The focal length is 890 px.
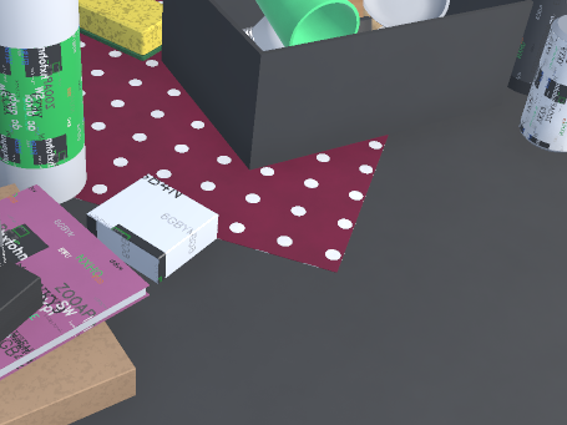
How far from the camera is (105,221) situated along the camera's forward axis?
690 millimetres

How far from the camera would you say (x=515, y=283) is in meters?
0.725

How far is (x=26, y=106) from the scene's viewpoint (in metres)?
0.670

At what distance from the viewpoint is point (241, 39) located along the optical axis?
74.9 cm

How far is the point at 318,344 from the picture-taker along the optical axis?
0.653 m

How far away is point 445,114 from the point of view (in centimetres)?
89.3

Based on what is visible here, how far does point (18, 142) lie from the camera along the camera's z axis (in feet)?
2.270

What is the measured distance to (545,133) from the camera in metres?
0.862

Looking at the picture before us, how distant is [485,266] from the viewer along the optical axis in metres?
0.737
